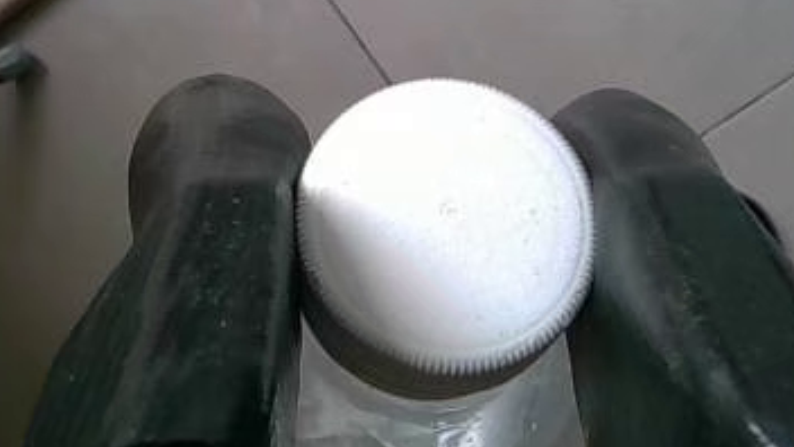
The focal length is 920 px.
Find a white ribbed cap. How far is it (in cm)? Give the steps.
Location: (445, 217)
Opposite edges: (445, 80), (445, 375)
Apparent span = 375 − 80 = 295 px
True span ≈ 2.7 cm
Distance = focal length × true span ÷ apparent span = 920 × 2.7 ÷ 295 = 8.4 cm
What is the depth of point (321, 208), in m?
0.079
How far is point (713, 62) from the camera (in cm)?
63.0
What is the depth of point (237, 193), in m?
0.074
